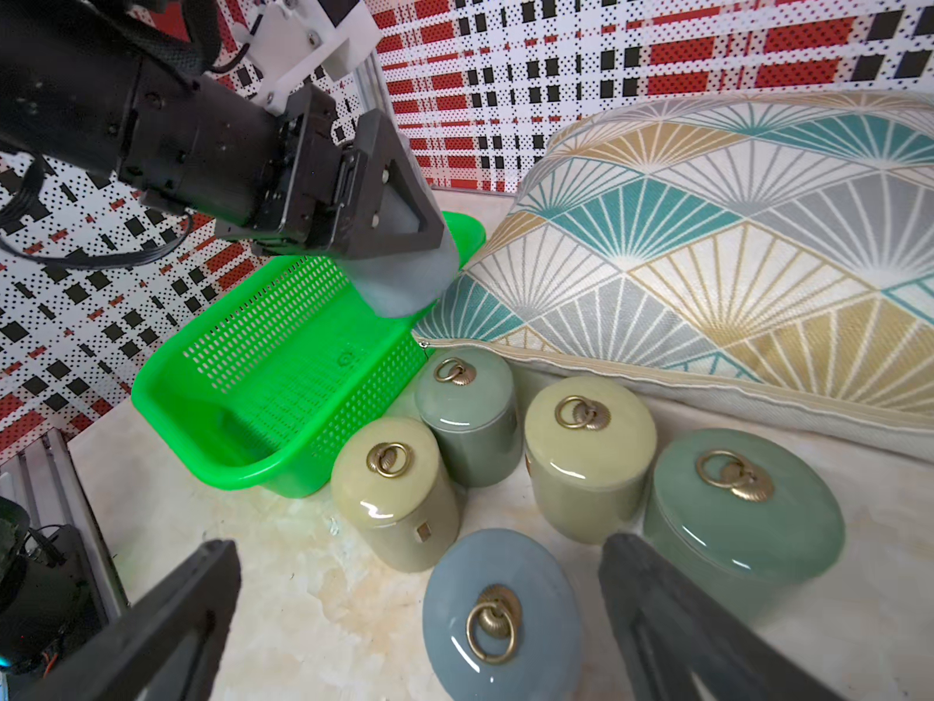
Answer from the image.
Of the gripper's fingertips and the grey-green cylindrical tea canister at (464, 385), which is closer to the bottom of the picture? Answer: The gripper's fingertips
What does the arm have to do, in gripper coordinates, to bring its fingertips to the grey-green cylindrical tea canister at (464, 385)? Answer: Right: 3.8 centimetres, down: 7.3 centimetres, forward: 19.4 centimetres
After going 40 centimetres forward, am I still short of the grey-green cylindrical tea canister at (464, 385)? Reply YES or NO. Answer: NO
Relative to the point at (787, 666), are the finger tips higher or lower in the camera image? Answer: Higher
